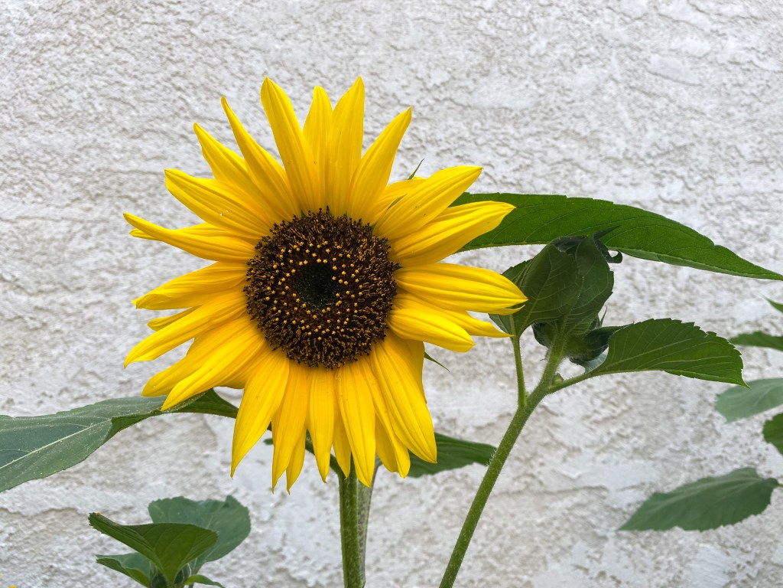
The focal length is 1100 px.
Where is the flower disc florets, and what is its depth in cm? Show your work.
Position in the image: (321, 289)
Opposite edges: (307, 213), (336, 367)
Apparent size = sqrt((336 - 307)^2 + (367 - 213)^2) = 157 px
Physical size ≈ 5.9 cm
Depth = focal length * physical size / apparent size = 1100 * 5.9 / 157 = 41.3 cm
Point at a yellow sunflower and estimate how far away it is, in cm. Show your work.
Position in the image: (320, 289)
Opposite edges: (316, 88), (323, 477)
Apparent size = sqrt((323 - 316)^2 + (477 - 88)^2) = 389 px
Physical size ≈ 14.1 cm
Depth = focal length * physical size / apparent size = 1100 * 14.1 / 389 = 39.9 cm
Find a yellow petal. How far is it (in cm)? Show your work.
Position in the image: (346, 148)
Opposite edges: (336, 214), (359, 77)
Apparent size = sqrt((359 - 336)^2 + (214 - 77)^2) = 139 px
Physical size ≈ 4.9 cm
Depth = focal length * physical size / apparent size = 1100 * 4.9 / 139 = 38.8 cm
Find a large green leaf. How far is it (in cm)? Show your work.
Position in the image: (673, 351)
Opposite edges: (610, 345), (742, 359)
Apparent size = sqrt((742 - 610)^2 + (359 - 345)^2) = 133 px
Physical size ≈ 4.9 cm
Depth = focal length * physical size / apparent size = 1100 * 4.9 / 133 = 40.5 cm
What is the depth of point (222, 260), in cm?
40.3
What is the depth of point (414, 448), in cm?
38.7
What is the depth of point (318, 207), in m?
0.410
